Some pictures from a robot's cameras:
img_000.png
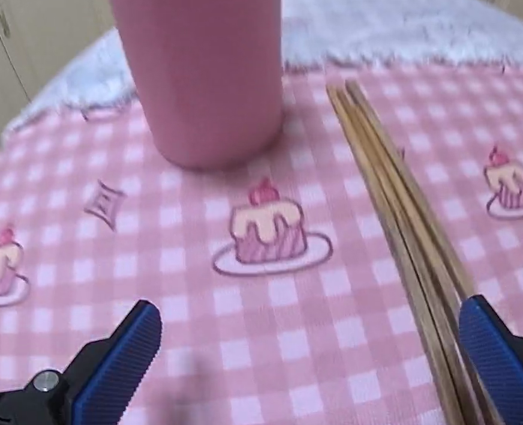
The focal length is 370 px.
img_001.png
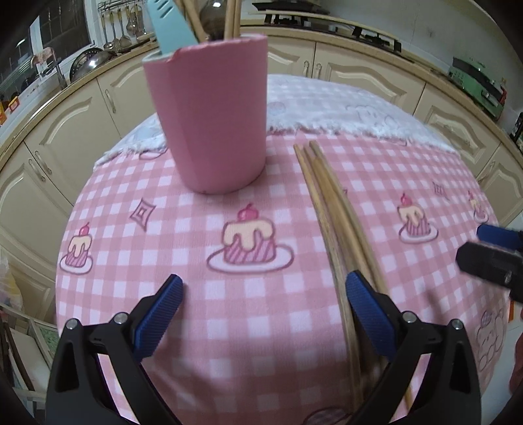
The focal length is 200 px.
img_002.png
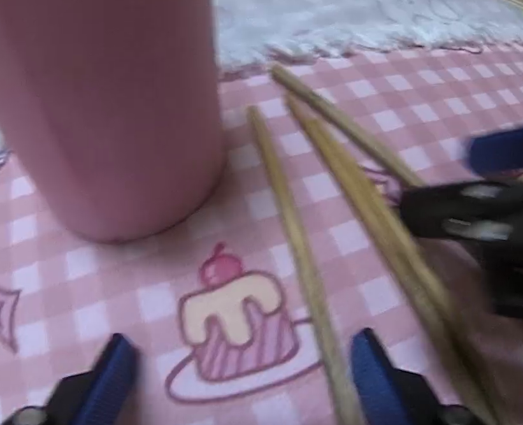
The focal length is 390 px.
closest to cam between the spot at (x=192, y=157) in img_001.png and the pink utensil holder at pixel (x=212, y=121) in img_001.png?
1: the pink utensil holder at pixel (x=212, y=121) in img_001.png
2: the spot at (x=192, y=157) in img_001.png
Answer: 1
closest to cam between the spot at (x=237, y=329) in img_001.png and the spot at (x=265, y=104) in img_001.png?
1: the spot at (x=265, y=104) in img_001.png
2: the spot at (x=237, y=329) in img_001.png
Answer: 2
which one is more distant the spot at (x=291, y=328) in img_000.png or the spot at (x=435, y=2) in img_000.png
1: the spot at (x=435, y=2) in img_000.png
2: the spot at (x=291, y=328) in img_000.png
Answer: 1
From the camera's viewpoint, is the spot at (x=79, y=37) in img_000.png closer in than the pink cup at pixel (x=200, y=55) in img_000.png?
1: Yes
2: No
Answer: 2
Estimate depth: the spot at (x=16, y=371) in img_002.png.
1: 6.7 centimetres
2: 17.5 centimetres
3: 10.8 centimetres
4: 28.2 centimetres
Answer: 3
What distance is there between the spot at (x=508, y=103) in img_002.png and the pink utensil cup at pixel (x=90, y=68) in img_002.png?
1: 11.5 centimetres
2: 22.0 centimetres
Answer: 2
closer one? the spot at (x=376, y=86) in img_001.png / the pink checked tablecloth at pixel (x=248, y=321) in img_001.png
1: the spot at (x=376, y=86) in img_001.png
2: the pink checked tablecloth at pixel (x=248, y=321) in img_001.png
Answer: 2
